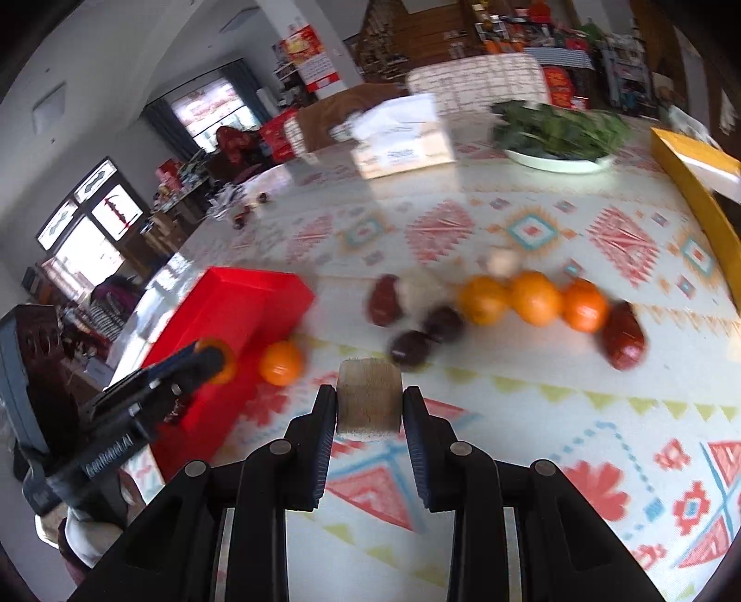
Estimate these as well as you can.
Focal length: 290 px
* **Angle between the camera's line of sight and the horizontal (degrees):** 42
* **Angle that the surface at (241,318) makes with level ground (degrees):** 1
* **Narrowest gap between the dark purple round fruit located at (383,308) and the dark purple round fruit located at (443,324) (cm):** 2.8
